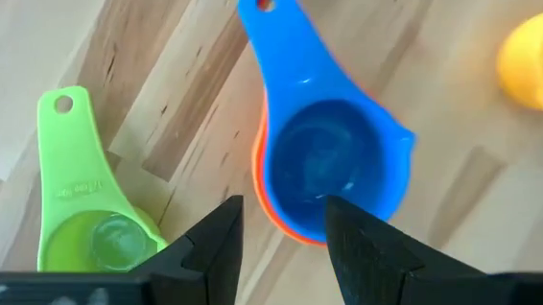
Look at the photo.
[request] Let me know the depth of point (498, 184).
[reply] 24.3 cm
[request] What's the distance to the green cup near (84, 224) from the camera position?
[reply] 17.8 cm
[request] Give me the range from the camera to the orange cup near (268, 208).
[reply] 15.9 cm
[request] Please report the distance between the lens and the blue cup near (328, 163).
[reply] 19.4 cm
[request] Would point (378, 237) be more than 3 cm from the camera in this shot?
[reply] yes
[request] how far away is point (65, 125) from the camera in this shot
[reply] 16.8 cm
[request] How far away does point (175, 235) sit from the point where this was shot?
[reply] 20.7 cm
